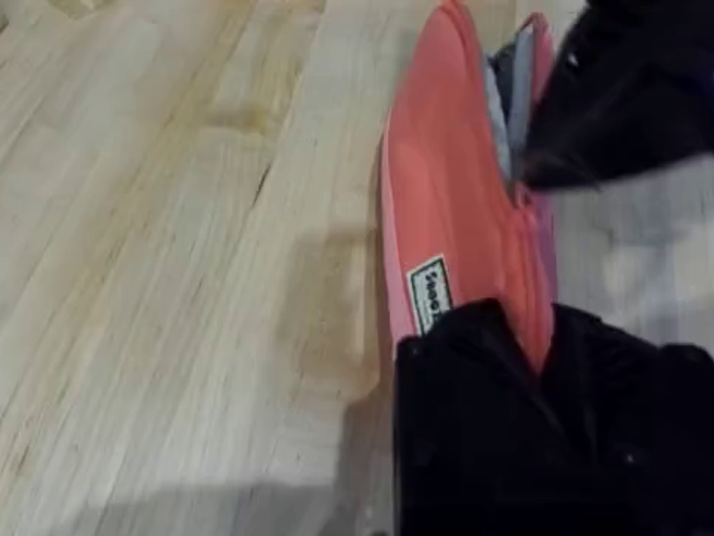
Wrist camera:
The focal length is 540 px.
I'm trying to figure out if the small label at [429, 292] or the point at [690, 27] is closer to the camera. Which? The point at [690, 27].
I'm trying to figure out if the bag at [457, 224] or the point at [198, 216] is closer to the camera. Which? The bag at [457, 224].
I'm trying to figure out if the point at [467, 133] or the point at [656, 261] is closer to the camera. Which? The point at [467, 133].
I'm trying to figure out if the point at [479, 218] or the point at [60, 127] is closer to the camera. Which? The point at [479, 218].
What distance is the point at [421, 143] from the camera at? 9.1 inches.
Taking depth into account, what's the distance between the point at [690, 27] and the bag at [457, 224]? 4.1 inches.
